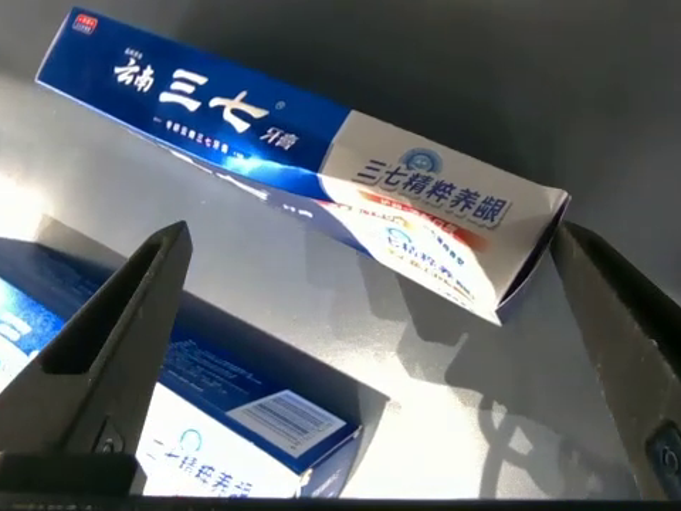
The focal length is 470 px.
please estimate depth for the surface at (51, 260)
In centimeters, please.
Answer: Roughly 27 centimeters.
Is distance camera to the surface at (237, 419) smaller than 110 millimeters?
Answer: Nope.
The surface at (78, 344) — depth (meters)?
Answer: Roughly 0.08 meters.
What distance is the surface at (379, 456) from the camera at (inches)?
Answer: Roughly 8 inches.
